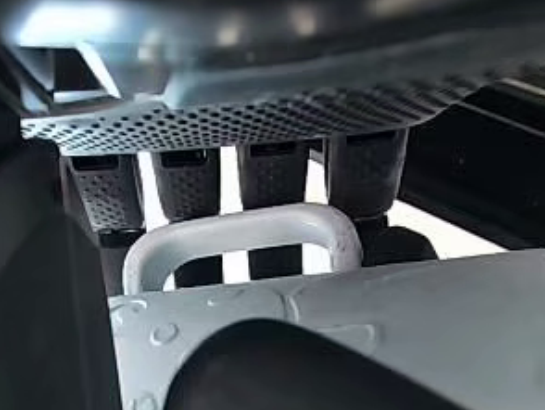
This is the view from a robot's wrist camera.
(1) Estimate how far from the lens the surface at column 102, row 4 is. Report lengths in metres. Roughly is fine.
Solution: 0.05 metres
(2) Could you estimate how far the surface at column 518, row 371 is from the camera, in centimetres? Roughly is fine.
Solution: 8 centimetres
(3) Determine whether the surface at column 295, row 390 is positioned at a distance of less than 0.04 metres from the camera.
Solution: no
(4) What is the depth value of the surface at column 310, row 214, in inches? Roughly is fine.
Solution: 5 inches
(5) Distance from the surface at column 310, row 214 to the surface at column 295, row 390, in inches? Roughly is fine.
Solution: 3 inches
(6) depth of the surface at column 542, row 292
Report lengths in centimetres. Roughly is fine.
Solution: 8 centimetres
